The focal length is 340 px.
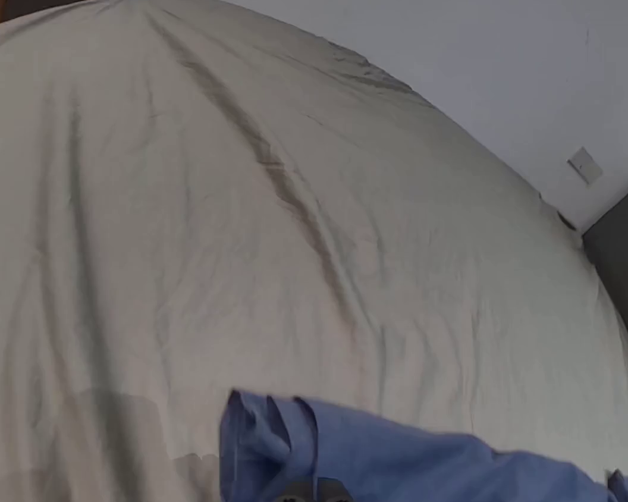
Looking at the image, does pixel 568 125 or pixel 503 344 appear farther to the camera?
pixel 568 125

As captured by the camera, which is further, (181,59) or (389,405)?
(181,59)

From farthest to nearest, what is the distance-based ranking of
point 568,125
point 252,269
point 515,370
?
point 568,125
point 515,370
point 252,269

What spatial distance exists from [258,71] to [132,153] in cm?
36.0

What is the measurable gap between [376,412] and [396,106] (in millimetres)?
812

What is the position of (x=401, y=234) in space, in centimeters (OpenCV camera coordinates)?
(9.5, -2.0, 36.5)

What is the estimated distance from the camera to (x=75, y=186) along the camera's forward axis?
0.696ft

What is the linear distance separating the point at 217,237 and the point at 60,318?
12.1 cm

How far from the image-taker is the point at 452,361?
26.7cm

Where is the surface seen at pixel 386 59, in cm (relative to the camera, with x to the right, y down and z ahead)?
(25.7, -72.5, 113.7)

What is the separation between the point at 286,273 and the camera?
0.804ft

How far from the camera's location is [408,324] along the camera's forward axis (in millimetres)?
270

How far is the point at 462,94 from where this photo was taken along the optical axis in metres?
1.152

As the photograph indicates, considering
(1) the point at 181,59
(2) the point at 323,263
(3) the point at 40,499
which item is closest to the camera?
(3) the point at 40,499

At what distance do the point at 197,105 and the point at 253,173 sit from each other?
13.6 centimetres

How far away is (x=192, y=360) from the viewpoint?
170mm

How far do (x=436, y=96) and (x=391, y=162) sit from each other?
0.894 meters

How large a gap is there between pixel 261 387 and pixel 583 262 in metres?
1.293

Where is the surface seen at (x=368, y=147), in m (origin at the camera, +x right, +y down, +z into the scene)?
(0.080, -0.159, 0.500)

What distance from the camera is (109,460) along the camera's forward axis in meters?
0.115

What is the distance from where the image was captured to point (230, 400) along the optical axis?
0.536 ft

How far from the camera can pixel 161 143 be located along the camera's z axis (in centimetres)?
28.8

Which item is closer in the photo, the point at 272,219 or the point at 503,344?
the point at 272,219
